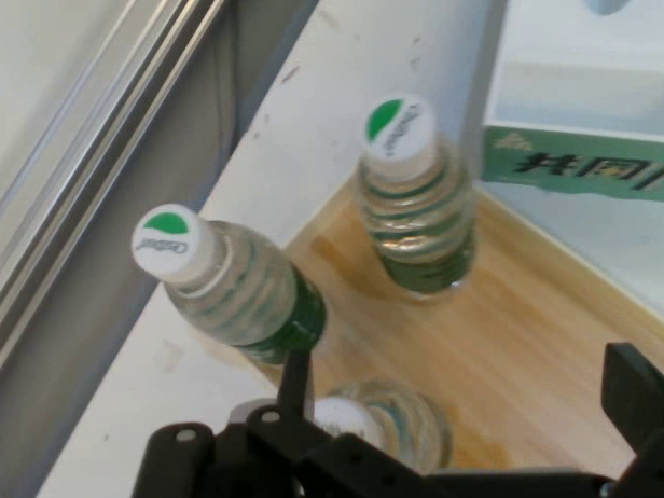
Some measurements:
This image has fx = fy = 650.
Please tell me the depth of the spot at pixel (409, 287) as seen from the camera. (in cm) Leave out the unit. 40.1
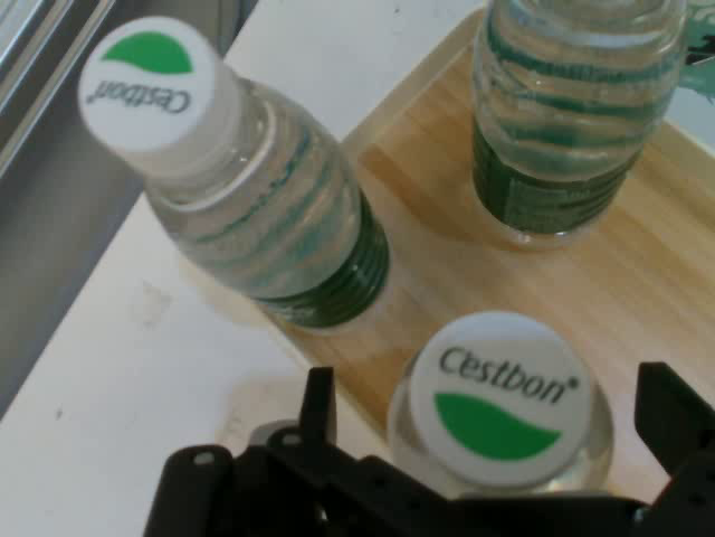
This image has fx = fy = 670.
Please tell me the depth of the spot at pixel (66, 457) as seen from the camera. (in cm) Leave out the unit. 33.6
